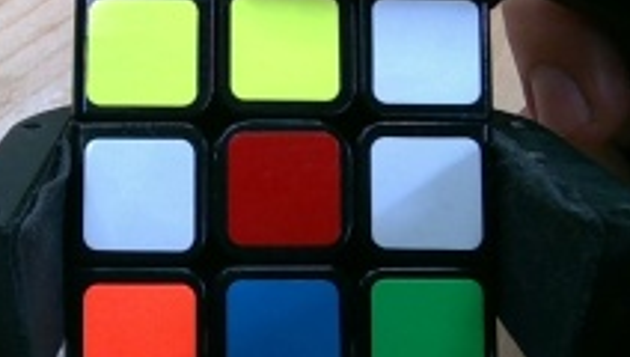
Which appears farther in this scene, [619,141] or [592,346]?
[619,141]

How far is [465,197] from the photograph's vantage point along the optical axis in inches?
3.48

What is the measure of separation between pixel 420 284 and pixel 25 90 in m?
0.14

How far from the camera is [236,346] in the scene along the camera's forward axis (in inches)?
3.24

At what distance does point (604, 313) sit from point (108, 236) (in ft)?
0.19

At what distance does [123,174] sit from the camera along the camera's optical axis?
8.3 cm

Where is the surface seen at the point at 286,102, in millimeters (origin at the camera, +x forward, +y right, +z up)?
(86, -4, 10)

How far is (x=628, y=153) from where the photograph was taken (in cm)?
14.7

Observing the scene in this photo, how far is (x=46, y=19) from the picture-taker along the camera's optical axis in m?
0.19

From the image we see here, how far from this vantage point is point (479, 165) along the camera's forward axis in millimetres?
89

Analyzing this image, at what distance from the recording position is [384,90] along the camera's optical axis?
0.09m

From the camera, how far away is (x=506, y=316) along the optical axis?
8.8 cm

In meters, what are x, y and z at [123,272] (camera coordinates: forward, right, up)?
(0.082, -0.025, -0.012)

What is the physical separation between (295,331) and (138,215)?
0.03 m

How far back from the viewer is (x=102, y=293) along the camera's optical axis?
81 millimetres

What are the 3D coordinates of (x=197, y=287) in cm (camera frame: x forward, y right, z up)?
(8.3, -1.5, -1.4)

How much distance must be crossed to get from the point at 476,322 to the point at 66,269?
0.174ft

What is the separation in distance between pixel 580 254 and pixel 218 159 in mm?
43

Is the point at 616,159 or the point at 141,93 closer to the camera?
the point at 141,93

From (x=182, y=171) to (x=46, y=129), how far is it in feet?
0.07

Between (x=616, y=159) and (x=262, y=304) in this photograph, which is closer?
(x=262, y=304)
